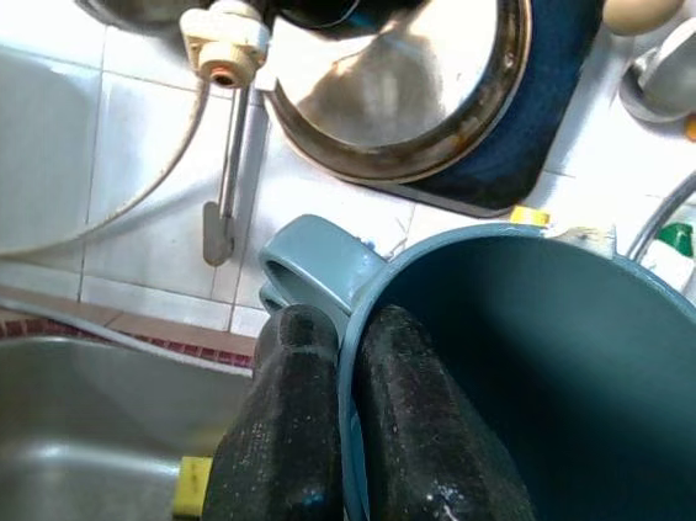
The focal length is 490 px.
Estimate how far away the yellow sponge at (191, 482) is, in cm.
53.9
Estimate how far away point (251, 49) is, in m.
0.356
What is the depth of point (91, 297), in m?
0.612
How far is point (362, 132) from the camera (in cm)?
49.7
